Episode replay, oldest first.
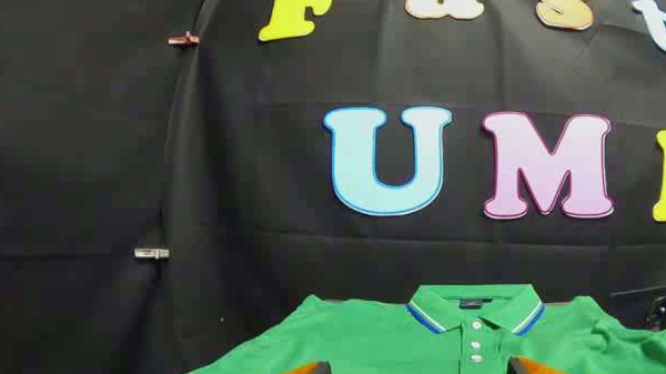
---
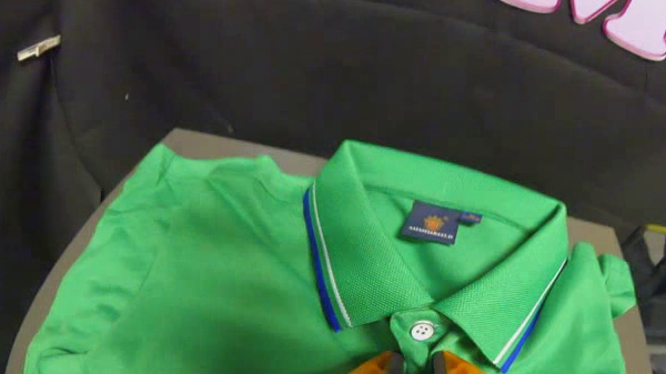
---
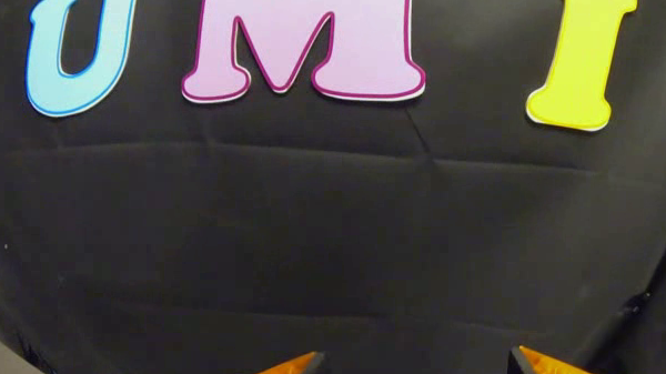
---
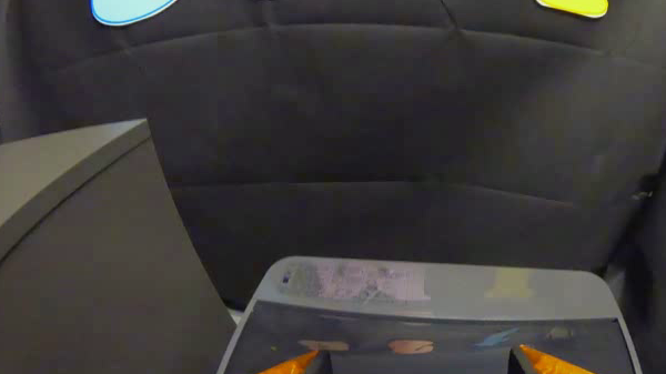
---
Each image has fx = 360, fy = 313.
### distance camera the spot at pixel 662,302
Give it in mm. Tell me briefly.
511 mm, roughly.

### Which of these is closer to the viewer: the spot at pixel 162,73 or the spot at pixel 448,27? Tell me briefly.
Pretty sure it's the spot at pixel 448,27.

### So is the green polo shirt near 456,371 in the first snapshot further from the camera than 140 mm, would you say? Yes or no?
yes

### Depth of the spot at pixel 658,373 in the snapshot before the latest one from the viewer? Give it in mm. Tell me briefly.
It's about 411 mm away.

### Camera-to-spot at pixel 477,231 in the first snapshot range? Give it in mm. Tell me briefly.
Approximately 857 mm.

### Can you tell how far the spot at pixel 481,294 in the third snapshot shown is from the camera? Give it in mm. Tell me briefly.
557 mm.

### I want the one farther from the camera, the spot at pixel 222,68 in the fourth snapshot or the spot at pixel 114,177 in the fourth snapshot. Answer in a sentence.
It would be the spot at pixel 222,68 in the fourth snapshot.

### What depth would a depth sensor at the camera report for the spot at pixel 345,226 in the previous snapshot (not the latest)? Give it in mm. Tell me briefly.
Roughly 545 mm.

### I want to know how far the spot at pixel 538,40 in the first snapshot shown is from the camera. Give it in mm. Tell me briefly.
Roughly 842 mm from the viewpoint.

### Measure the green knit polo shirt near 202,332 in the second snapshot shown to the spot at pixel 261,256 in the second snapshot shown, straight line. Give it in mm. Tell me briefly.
About 57 mm apart.

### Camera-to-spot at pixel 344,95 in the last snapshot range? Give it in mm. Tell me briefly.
It's roughly 639 mm from the lens.

